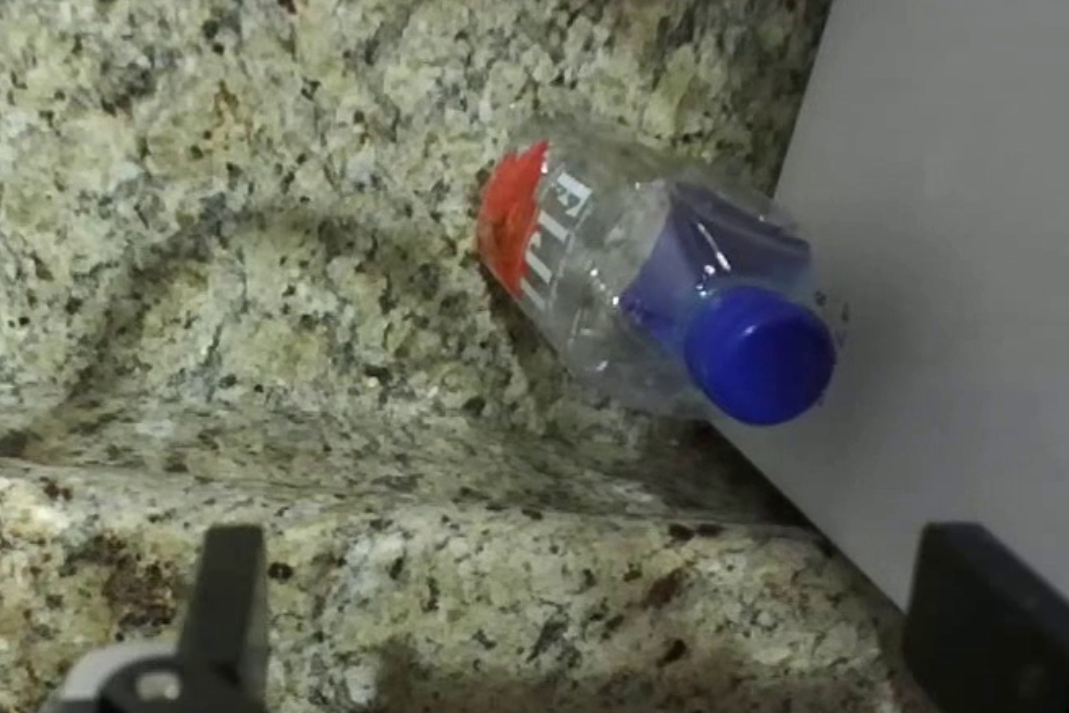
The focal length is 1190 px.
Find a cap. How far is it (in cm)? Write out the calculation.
Pixel: (760, 347)
Endpoints: (694, 319), (822, 393)
Apparent size = √((822 − 694)² + (393 − 319)²) = 148 px
True size ≈ 3.4 cm
Depth = focal length × true size ÷ apparent size = 1190 × 3.4 ÷ 148 = 27.3 cm
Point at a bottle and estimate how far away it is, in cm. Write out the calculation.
Pixel: (651, 262)
Endpoints: (611, 397), (704, 166)
Apparent size = √((704 − 611)² + (397 − 166)²) = 249 px
True size ≈ 6.5 cm
Depth = focal length × true size ÷ apparent size = 1190 × 6.5 ÷ 249 = 31.1 cm
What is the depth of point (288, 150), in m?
0.411
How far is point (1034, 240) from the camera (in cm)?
30.2
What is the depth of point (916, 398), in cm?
34.4
